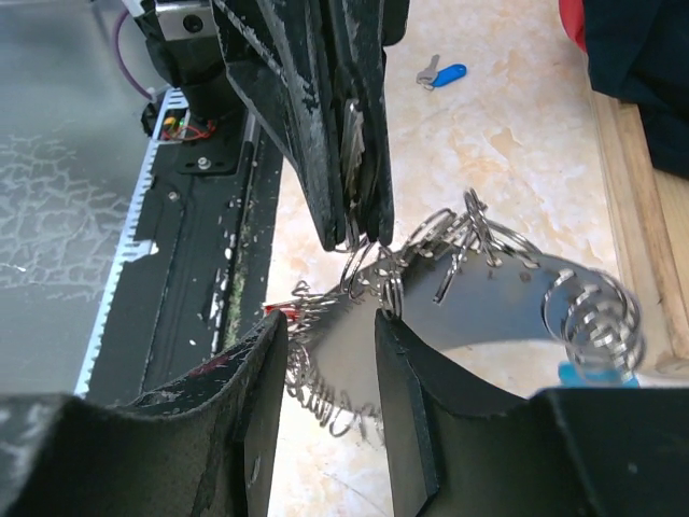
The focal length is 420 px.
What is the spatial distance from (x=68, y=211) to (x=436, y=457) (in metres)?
0.53

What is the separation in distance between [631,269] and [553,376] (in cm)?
11.4

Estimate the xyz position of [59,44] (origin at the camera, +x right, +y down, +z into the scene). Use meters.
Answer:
(-0.419, -0.320, 0.614)

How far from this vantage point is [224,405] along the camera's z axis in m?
0.07

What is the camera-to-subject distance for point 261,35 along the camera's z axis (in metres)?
0.10

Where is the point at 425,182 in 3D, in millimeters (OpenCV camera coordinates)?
(85, -83, 441)

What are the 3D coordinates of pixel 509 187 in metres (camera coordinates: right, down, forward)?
(0.168, -0.075, 0.426)

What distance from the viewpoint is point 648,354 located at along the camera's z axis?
0.32m

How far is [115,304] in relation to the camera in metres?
0.41

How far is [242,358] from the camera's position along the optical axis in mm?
93

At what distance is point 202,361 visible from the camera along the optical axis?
0.39 meters

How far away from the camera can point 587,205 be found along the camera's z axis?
408mm

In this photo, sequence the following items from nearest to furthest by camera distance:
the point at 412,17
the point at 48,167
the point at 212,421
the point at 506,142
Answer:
the point at 212,421 < the point at 506,142 < the point at 48,167 < the point at 412,17

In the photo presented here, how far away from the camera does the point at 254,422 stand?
8.9cm

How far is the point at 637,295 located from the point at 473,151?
0.687 ft

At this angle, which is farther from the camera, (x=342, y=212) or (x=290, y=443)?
(x=290, y=443)

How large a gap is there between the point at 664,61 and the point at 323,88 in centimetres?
43.2

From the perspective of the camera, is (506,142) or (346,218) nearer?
(346,218)

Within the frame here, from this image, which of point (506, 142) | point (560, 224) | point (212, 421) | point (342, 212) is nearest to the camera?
point (212, 421)

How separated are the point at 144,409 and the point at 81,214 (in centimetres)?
48.9

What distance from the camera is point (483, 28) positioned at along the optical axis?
531mm

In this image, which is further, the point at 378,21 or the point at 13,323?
the point at 13,323
